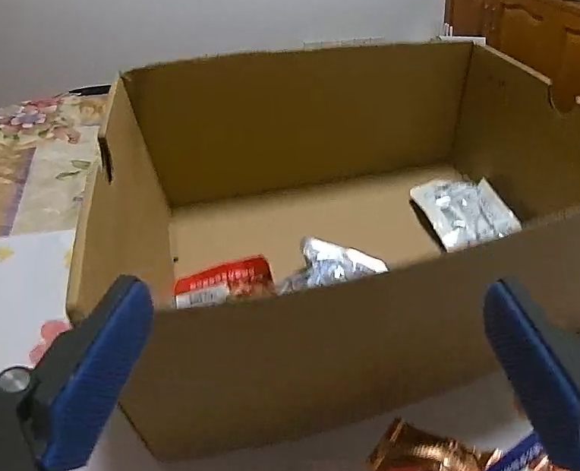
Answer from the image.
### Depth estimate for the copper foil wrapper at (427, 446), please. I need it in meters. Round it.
0.20 m

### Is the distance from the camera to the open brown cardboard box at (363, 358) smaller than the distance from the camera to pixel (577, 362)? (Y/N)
N

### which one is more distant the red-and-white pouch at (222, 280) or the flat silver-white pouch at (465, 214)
The flat silver-white pouch

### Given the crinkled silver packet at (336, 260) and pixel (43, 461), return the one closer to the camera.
Pixel (43, 461)

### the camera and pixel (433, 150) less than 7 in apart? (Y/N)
N

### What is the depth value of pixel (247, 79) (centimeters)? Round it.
34 cm

